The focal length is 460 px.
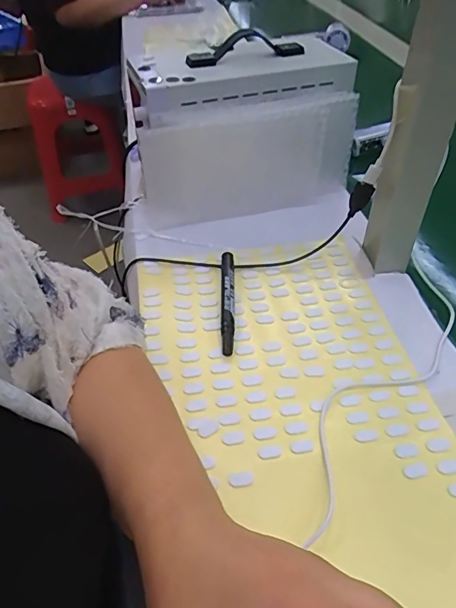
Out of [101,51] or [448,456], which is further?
[101,51]

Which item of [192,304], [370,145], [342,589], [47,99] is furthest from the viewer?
[47,99]

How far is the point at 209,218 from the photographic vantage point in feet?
1.92

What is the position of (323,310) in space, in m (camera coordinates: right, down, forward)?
(0.096, 0.007, 0.464)

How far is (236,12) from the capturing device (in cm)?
167.5

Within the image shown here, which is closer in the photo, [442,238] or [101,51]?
[442,238]

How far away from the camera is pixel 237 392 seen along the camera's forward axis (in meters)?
0.40

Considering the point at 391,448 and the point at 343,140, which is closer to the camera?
the point at 391,448

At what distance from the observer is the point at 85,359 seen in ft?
1.11

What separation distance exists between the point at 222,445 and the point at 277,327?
0.14 m

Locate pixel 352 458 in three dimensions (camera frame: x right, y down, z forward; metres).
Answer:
(0.094, 0.116, 0.349)

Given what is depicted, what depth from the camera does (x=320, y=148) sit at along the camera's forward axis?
1.870 ft

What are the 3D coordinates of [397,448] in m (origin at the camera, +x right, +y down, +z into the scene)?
(0.129, 0.110, 0.354)

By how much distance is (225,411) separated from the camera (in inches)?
15.09

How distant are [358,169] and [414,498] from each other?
1.709ft

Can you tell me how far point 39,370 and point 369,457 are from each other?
24.4 centimetres

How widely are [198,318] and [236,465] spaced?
0.515 feet

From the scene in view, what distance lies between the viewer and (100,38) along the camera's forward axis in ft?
4.54

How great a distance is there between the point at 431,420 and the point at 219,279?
245 millimetres

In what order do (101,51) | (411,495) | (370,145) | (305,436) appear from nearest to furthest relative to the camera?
1. (411,495)
2. (305,436)
3. (370,145)
4. (101,51)

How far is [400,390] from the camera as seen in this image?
0.39m

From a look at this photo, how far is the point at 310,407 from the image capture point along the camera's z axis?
38.1 cm

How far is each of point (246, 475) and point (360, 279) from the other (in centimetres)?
25.2
